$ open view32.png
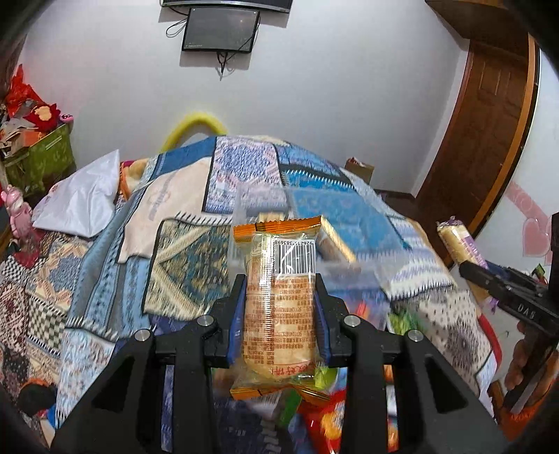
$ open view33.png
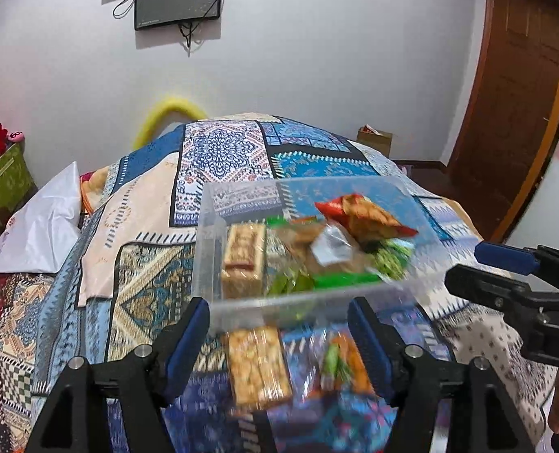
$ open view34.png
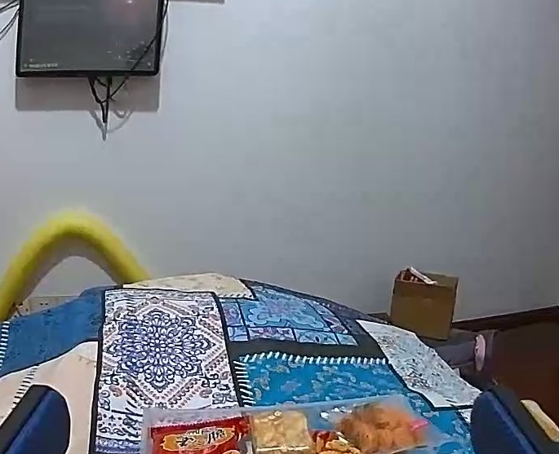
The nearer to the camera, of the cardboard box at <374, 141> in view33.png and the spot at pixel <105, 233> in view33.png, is the spot at pixel <105, 233> in view33.png.
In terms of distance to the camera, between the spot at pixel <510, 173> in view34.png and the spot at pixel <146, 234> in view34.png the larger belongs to the spot at pixel <510, 173> in view34.png.
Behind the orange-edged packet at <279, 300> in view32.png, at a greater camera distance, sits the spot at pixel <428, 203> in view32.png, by 1.73m.
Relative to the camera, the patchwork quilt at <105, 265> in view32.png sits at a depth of 0.28m.
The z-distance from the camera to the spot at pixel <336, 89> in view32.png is 1.20m.
